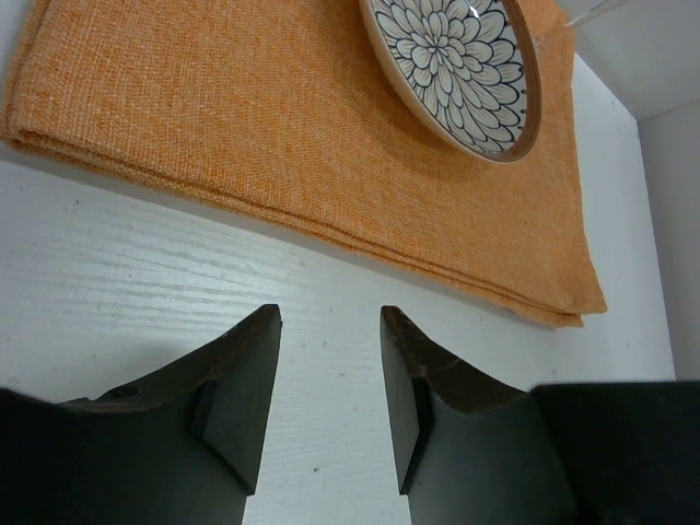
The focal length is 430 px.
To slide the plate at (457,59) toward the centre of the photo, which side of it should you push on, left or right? right
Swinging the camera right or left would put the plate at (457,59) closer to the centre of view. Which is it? right
